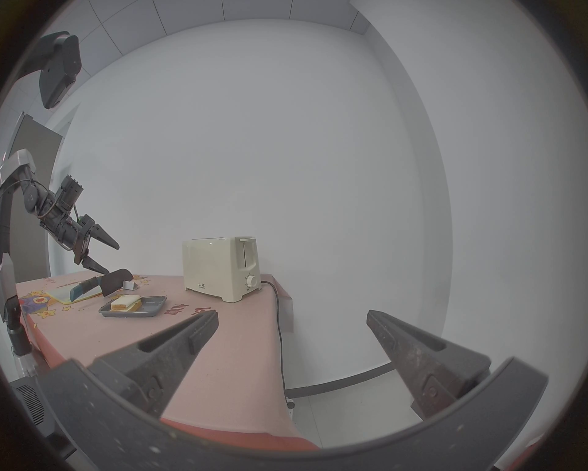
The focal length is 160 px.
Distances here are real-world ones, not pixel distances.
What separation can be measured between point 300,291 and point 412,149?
1062 millimetres

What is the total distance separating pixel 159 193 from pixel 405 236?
4.185 ft

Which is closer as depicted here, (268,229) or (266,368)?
(266,368)

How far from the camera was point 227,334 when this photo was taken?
23.4 cm

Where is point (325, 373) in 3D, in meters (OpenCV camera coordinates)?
(0.178, 0.770, 0.709)

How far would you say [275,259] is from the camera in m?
0.676

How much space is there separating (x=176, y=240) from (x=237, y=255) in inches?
17.95

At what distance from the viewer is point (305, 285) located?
69.3cm

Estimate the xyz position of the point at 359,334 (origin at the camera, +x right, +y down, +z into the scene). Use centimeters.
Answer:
(34.8, 52.4, 72.9)

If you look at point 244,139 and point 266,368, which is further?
point 244,139

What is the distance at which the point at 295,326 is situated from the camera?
27.21 inches

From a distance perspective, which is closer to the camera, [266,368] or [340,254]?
[266,368]

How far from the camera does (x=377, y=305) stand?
0.741 meters

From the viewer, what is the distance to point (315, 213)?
70.0cm

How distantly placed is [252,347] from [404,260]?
2.859 ft

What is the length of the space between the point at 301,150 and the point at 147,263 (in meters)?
0.923

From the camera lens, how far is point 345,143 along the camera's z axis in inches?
28.68

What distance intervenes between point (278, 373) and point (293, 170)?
70.7 centimetres

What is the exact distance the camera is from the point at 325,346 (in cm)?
70.7

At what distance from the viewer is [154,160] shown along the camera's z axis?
0.601m

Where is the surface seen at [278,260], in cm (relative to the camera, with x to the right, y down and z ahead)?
(-6.9, 10.6, 67.7)
